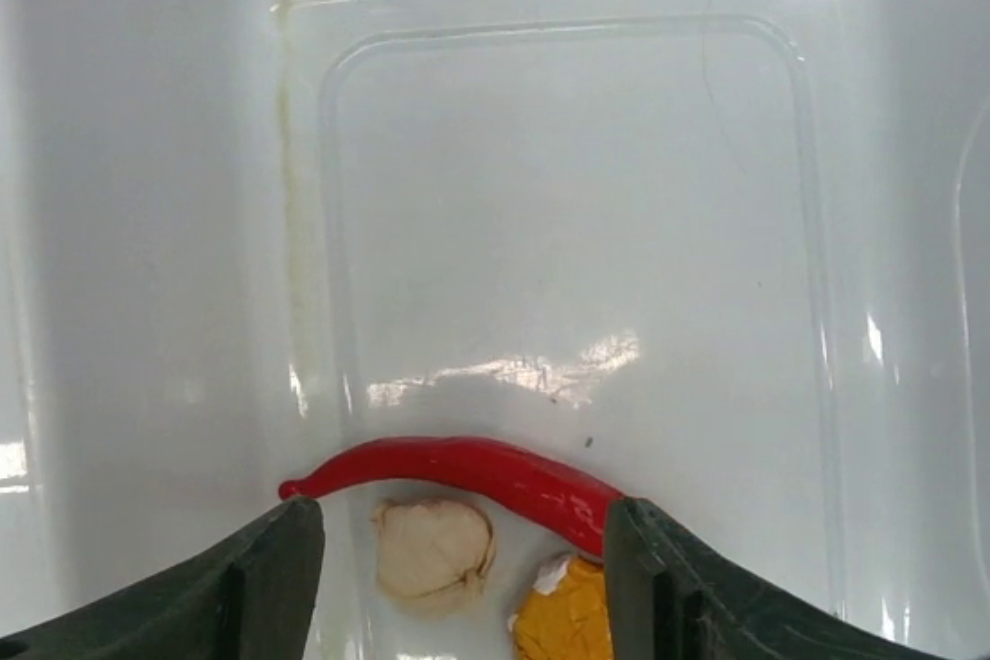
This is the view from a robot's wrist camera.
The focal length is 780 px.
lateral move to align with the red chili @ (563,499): 3.2 centimetres right.
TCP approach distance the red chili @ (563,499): 8.2 centimetres.
